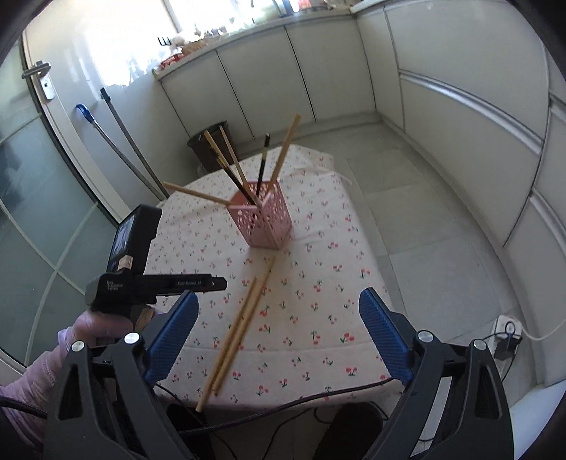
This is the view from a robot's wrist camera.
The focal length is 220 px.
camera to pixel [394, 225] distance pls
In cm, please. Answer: 64.0 centimeters.
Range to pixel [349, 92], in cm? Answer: 104.2 centimeters.
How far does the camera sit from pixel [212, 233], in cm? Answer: 47.5 centimeters.
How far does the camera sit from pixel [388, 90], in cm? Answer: 81.2 centimeters.
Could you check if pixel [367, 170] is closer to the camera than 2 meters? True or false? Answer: True.
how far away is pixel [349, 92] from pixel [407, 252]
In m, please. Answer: 1.007 meters.
